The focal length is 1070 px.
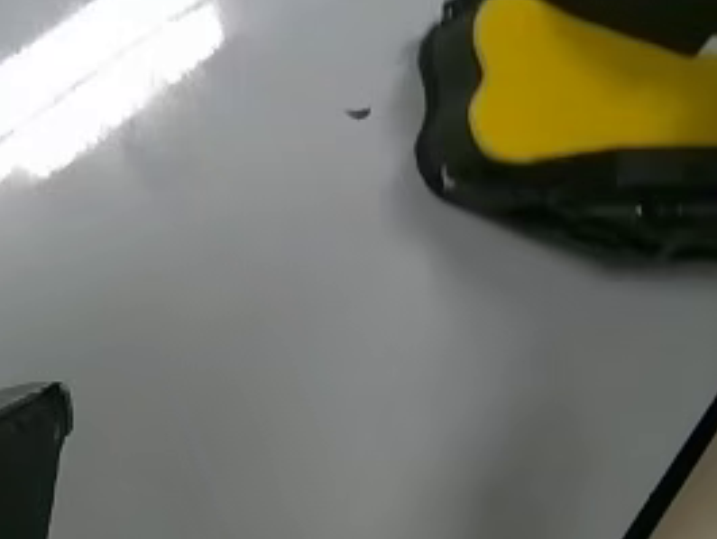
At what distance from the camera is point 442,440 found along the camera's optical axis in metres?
0.174

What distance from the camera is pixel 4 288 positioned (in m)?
0.144

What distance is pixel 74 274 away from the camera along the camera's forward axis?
5.89 inches

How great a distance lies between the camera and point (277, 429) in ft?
0.524

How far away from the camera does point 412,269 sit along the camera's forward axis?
0.595ft

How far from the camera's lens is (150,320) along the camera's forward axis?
154mm

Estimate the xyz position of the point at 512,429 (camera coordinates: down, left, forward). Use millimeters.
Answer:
(27, -26, 181)

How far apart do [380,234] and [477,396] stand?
0.032 m

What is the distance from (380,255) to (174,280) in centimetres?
3.8

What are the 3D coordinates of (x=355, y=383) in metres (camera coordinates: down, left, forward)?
(0.018, 0.000, 0.169)

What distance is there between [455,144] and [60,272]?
0.211 ft

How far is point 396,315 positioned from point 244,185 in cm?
3.3

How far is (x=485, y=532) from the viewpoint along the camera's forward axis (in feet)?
0.566

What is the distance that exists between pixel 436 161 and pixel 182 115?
41 millimetres

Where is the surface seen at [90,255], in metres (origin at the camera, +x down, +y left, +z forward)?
(-0.002, 0.038, 0.152)

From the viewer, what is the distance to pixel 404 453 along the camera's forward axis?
16.9cm

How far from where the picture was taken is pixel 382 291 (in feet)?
0.582

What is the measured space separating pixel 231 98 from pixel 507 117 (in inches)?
1.74
